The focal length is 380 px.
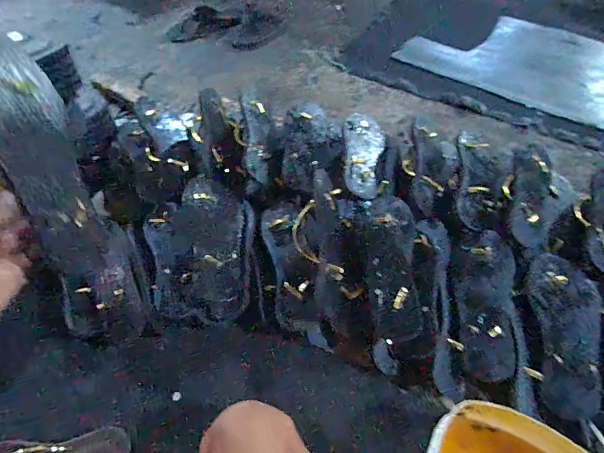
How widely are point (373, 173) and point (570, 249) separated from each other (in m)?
0.356

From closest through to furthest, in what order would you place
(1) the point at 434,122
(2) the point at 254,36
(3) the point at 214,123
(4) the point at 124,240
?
1. (4) the point at 124,240
2. (3) the point at 214,123
3. (1) the point at 434,122
4. (2) the point at 254,36

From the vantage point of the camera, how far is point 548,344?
21.33 inches

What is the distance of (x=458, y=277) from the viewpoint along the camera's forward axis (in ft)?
1.988

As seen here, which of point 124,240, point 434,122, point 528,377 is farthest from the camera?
point 434,122

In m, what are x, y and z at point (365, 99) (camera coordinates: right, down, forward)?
(0.182, -0.358, 1.078)

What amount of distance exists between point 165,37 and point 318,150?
2.619 ft

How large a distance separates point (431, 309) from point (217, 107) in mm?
585

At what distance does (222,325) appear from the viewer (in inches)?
25.05

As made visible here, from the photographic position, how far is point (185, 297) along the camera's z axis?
643 mm

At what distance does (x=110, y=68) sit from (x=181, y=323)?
820 mm

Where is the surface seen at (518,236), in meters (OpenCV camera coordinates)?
(0.365, 0.016, 0.625)

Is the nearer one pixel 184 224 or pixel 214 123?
pixel 184 224

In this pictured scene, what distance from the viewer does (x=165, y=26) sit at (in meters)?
1.276

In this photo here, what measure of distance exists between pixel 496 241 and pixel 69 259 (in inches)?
27.63

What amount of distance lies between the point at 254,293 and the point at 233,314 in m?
0.049

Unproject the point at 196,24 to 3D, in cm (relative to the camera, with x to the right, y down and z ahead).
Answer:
(-32.3, -62.2, 120.8)

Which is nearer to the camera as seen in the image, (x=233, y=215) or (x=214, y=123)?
(x=233, y=215)

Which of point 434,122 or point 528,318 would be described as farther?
point 434,122

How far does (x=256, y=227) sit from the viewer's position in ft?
2.248

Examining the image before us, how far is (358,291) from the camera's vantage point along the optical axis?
0.608 metres

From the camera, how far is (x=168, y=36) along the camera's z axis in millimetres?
1232

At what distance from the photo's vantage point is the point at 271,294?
0.633 meters
